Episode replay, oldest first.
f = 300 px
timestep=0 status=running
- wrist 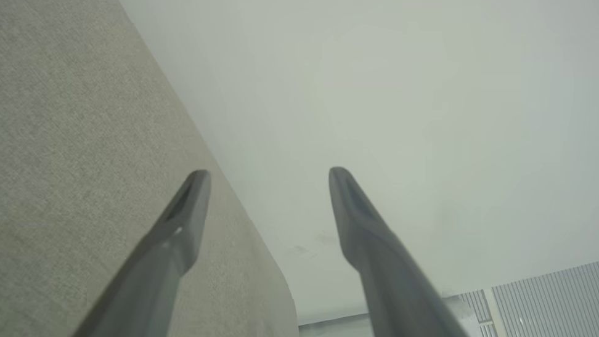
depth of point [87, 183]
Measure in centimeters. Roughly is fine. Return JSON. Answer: {"answer_cm": 20}
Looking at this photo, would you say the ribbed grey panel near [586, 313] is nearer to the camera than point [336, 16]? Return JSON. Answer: {"answer": false}
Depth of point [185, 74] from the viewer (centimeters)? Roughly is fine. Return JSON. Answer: {"answer_cm": 58}
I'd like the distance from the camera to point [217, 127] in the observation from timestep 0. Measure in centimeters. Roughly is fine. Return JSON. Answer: {"answer_cm": 66}
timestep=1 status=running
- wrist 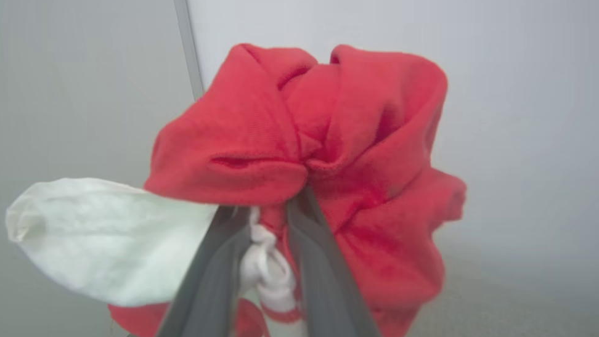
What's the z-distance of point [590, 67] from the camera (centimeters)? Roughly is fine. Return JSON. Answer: {"answer_cm": 36}
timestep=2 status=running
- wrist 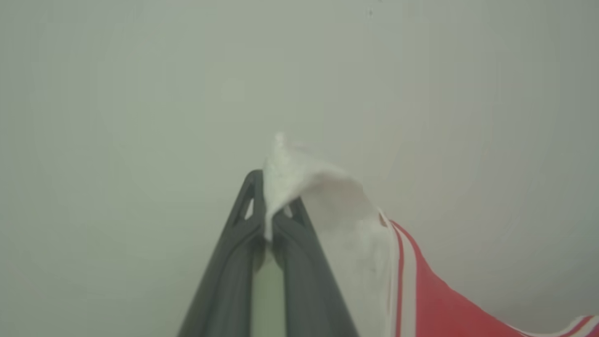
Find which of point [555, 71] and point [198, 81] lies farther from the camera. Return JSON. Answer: {"answer": "point [555, 71]"}
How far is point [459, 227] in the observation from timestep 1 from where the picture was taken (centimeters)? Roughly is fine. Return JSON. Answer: {"answer_cm": 54}
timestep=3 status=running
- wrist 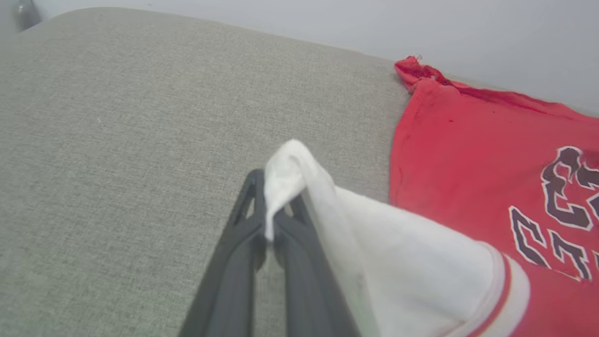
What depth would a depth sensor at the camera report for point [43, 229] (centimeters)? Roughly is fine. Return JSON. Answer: {"answer_cm": 17}
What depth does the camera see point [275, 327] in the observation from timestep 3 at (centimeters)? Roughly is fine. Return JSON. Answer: {"answer_cm": 15}
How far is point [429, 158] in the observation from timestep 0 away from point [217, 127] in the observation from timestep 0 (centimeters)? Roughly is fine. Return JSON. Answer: {"answer_cm": 54}
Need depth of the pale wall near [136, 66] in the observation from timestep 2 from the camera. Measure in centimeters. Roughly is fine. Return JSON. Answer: {"answer_cm": 29}
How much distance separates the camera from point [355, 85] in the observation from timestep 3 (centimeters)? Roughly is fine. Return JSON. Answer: {"answer_cm": 33}
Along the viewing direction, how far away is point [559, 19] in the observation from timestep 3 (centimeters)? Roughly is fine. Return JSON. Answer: {"answer_cm": 52}
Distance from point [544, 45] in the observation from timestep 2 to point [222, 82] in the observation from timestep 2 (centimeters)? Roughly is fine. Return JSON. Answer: {"answer_cm": 40}
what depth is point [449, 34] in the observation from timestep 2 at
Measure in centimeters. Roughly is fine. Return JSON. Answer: {"answer_cm": 35}
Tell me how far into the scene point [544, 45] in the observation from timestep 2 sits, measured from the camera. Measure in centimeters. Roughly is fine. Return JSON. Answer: {"answer_cm": 38}
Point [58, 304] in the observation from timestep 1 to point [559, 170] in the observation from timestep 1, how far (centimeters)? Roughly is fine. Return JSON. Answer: {"answer_cm": 79}
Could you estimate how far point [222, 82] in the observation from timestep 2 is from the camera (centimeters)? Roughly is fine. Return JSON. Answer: {"answer_cm": 32}
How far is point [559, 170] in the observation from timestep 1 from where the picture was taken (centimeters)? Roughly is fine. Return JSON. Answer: {"answer_cm": 43}
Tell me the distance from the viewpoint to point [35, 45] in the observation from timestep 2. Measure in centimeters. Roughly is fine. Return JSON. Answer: {"answer_cm": 26}
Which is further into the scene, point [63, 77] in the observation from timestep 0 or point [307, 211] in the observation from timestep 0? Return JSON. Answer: {"answer": "point [307, 211] in the observation from timestep 0"}
